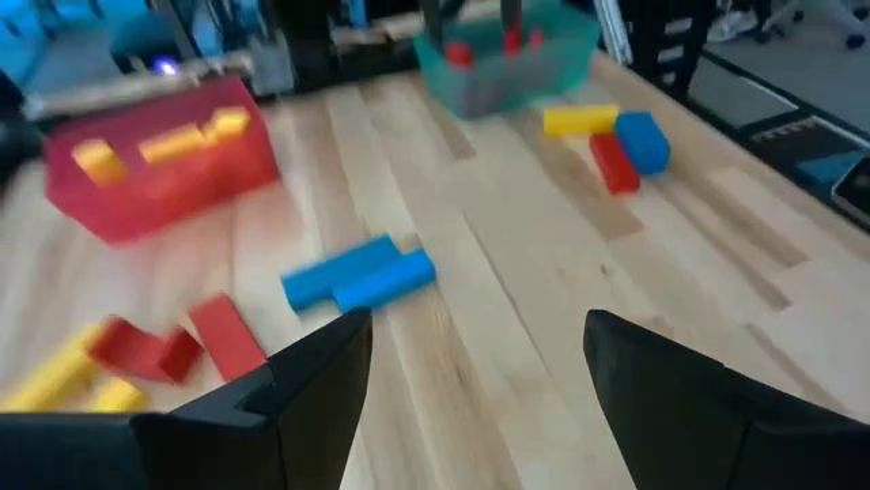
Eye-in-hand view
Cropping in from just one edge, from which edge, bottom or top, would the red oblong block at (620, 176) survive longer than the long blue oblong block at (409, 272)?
Bottom

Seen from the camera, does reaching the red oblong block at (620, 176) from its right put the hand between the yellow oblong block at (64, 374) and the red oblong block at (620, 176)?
No

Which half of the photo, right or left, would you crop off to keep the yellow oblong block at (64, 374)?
Right

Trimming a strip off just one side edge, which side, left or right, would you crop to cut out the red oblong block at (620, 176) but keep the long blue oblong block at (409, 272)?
Right

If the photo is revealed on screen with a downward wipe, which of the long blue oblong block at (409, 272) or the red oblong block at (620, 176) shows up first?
The red oblong block

